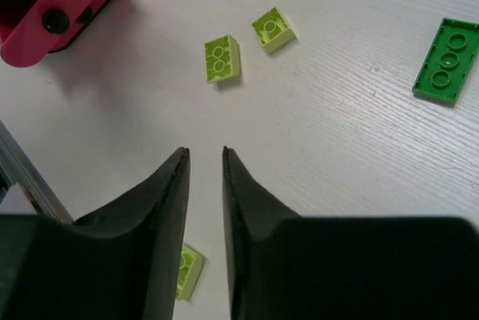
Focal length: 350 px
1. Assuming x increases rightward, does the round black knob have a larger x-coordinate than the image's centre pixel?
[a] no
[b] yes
a
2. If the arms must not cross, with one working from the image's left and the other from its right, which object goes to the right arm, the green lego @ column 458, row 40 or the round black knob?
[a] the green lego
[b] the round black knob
a
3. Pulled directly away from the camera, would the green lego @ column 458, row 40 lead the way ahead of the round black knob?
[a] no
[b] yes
a
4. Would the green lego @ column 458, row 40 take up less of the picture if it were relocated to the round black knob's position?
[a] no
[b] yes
b
